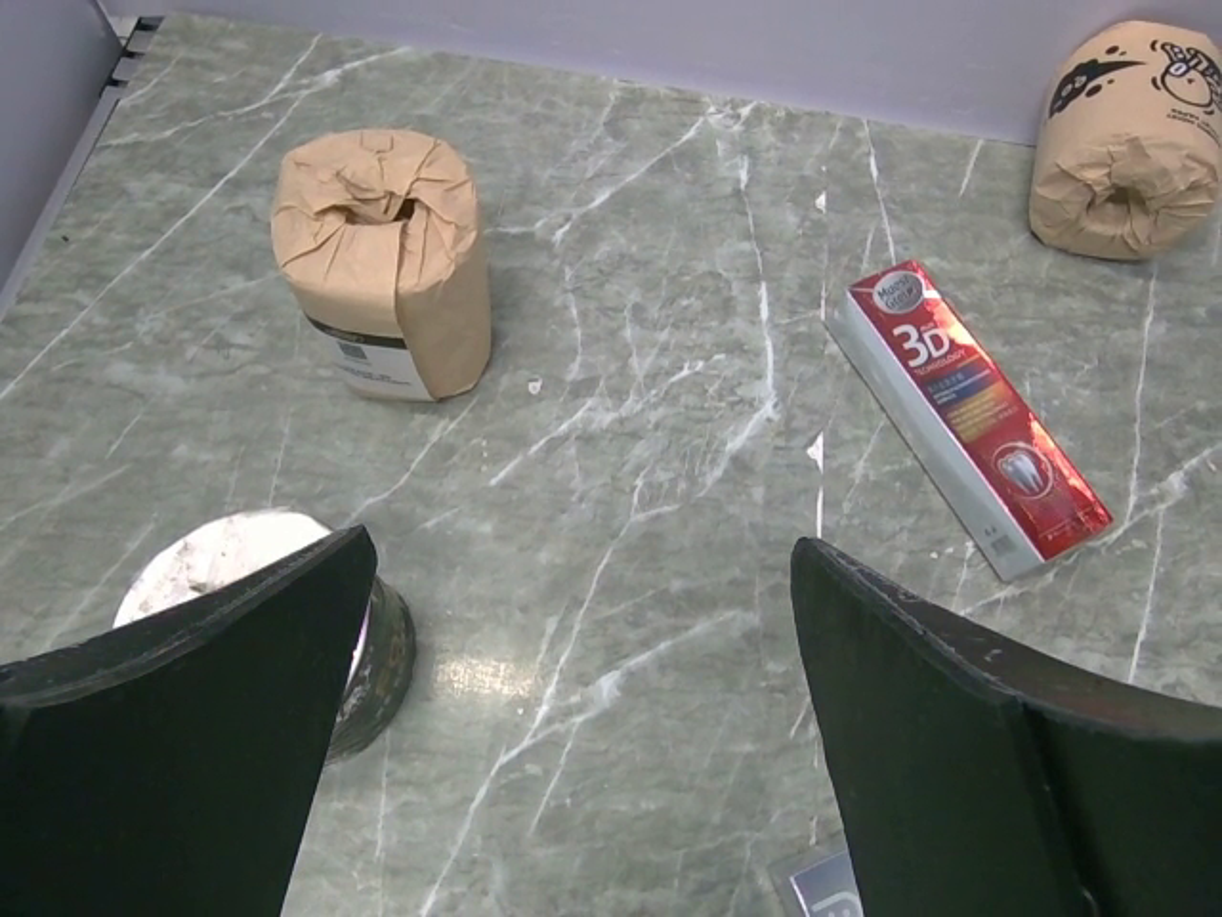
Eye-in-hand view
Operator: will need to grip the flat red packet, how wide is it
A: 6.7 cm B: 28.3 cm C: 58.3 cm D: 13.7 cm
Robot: A
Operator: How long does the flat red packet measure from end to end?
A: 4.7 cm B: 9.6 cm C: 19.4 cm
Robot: C
